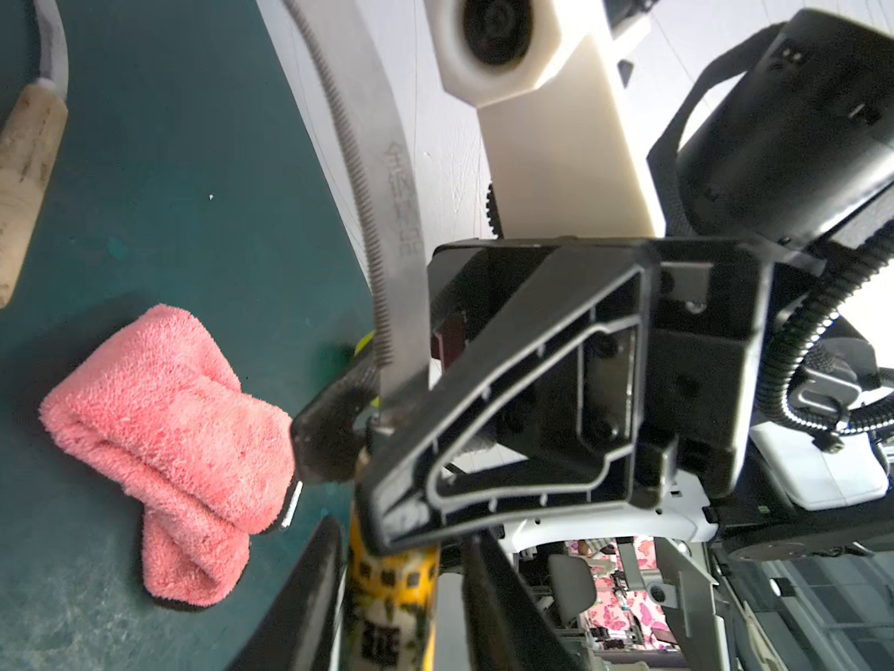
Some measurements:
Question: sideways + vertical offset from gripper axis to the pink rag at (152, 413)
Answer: You'd move 122 millimetres left and 29 millimetres down.

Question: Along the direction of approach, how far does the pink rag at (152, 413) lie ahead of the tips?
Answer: Approximately 83 millimetres.

